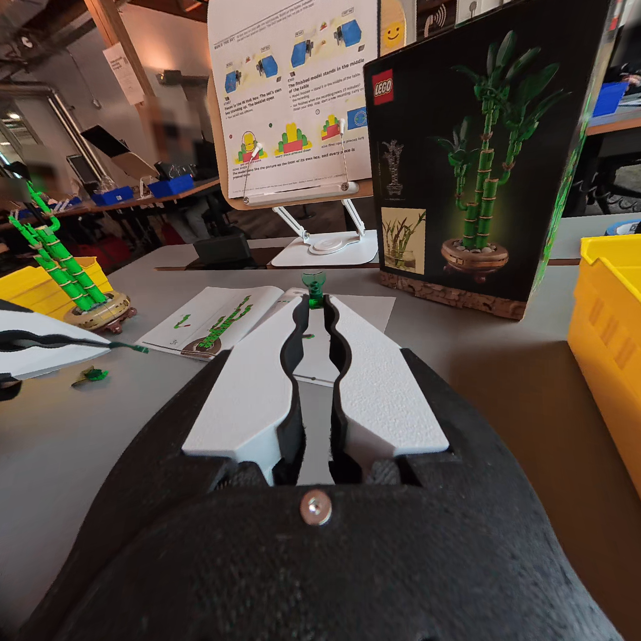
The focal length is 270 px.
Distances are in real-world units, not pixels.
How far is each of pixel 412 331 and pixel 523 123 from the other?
0.694ft

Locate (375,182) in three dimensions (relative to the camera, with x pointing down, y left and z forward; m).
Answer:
(-0.176, -0.069, 0.342)

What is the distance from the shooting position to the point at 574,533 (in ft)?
0.53

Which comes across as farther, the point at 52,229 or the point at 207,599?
the point at 52,229

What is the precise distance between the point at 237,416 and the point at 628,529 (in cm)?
24.0

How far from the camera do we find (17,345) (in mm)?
252

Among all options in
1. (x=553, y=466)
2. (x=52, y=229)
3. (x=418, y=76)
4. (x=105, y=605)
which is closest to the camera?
(x=105, y=605)

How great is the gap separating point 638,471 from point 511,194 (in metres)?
0.22

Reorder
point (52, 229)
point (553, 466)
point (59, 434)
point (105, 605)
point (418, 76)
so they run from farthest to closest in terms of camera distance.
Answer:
point (52, 229)
point (59, 434)
point (418, 76)
point (553, 466)
point (105, 605)

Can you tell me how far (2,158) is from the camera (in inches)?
183.14

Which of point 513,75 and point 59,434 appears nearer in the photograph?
point 513,75

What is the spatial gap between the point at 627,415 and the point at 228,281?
569 millimetres

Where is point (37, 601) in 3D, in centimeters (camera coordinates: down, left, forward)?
(19.7, 19.8, 18.9)

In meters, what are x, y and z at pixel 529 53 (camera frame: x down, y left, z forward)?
(-0.195, -0.153, 0.197)

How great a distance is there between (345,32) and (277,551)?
526mm

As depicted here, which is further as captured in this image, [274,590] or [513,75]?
[513,75]

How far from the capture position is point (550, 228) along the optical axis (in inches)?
9.69

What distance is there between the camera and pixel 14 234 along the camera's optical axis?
371.6cm

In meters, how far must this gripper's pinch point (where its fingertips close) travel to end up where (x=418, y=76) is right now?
0.25

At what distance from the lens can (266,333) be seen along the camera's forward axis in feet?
0.34

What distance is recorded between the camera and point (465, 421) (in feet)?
0.23

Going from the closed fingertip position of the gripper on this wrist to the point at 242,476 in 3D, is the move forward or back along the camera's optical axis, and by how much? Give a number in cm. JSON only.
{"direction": "back", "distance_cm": 9.5}

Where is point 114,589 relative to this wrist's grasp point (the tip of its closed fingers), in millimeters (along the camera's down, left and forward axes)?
(54, 30, -112)

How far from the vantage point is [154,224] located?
3.50m

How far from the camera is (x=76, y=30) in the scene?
4310mm

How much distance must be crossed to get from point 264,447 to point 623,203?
277.8 centimetres

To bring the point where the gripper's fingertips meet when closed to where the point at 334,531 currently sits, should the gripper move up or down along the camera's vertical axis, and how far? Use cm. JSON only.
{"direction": "down", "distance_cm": 5.0}
